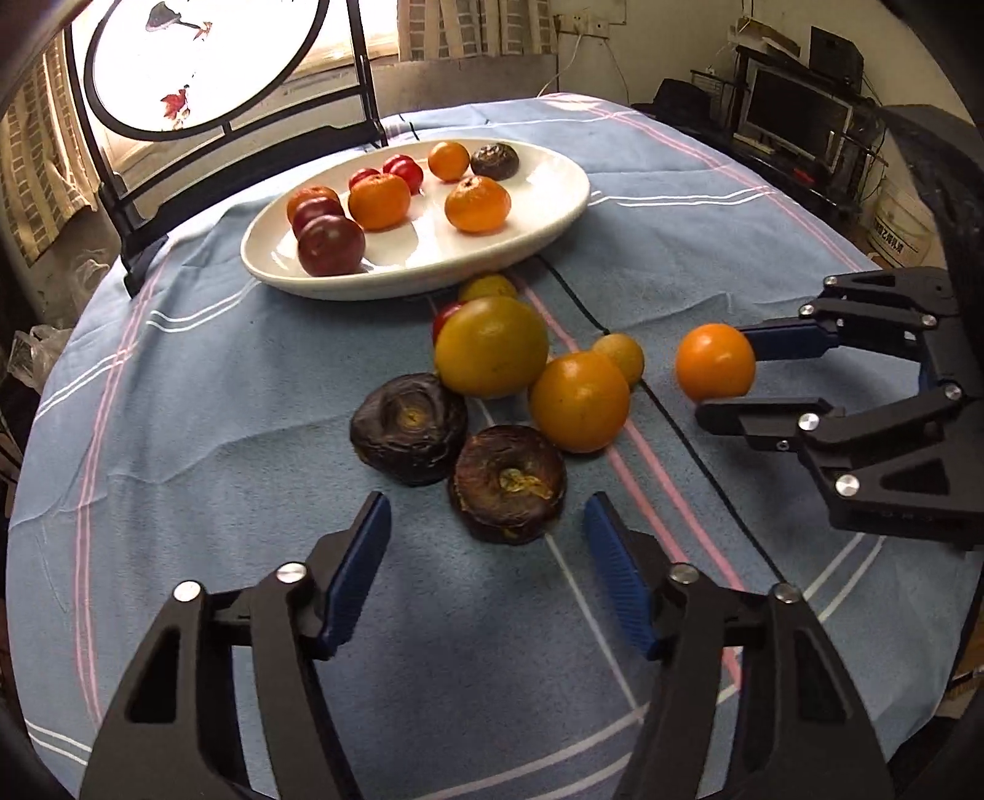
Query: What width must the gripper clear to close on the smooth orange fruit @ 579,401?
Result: roughly 3.4 cm
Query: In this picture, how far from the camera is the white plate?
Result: roughly 24.4 cm
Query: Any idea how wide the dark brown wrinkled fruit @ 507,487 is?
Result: roughly 3.9 cm
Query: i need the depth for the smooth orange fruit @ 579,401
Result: roughly 12.5 cm
